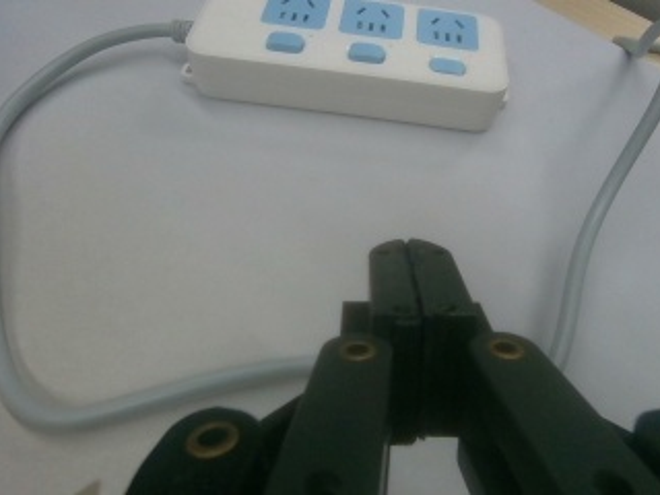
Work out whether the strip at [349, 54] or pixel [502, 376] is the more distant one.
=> the strip at [349, 54]
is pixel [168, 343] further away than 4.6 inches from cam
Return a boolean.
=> true
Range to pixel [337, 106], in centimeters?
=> ~24.0 centimeters
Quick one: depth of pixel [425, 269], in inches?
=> ~3.8 inches
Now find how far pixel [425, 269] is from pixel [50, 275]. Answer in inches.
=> ~6.5 inches
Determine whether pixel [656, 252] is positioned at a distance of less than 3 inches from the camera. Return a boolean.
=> false
